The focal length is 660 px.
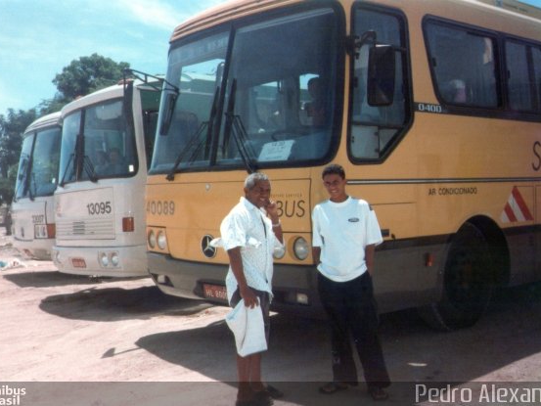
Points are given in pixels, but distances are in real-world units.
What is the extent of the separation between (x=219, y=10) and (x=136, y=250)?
3.55 m

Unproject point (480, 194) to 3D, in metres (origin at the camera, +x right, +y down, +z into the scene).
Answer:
(2.11, -0.09, 6.63)

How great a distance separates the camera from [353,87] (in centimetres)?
552

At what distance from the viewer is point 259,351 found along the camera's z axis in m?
4.79

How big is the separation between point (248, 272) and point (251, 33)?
2.48m

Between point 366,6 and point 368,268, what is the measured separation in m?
2.33

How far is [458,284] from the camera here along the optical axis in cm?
664

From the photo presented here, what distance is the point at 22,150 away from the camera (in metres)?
13.0

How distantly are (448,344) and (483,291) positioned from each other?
872mm

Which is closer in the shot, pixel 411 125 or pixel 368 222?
pixel 368 222

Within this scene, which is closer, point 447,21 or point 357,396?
point 357,396

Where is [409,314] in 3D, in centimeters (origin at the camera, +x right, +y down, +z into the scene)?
(162, 130, 770)

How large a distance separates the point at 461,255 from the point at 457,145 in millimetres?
1104

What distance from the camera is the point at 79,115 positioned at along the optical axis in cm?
984

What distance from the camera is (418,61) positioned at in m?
6.17

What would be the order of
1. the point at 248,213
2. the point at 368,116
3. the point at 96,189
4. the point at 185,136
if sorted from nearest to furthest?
the point at 248,213 → the point at 368,116 → the point at 185,136 → the point at 96,189

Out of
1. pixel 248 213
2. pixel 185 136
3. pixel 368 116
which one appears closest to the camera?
pixel 248 213

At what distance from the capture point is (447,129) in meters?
6.34

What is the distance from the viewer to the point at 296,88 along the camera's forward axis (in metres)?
5.72

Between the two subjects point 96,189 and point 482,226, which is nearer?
point 482,226

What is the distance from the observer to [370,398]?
500 cm

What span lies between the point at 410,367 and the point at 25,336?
4.71 meters

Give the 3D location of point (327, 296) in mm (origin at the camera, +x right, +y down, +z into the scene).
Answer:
(430, 711, 5013)
